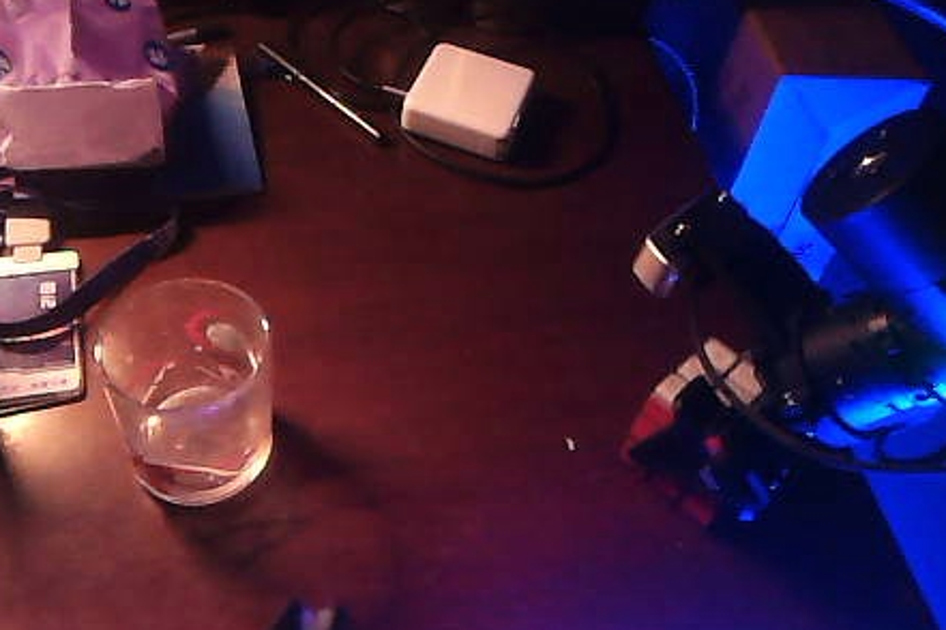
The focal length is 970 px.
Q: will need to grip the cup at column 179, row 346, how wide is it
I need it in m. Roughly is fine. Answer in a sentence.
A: The width across the cup at column 179, row 346 works out to 0.07 metres.
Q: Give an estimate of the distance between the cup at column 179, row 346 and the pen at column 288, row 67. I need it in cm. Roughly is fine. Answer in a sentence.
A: The cup at column 179, row 346 and the pen at column 288, row 67 are 29 centimetres apart.
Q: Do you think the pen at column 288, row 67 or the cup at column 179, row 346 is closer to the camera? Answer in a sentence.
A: Of the pen at column 288, row 67 and the cup at column 179, row 346, nearest the camera position is the cup.
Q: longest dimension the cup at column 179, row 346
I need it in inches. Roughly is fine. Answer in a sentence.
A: The true length of the cup at column 179, row 346, not its pixel size, is 4 inches.
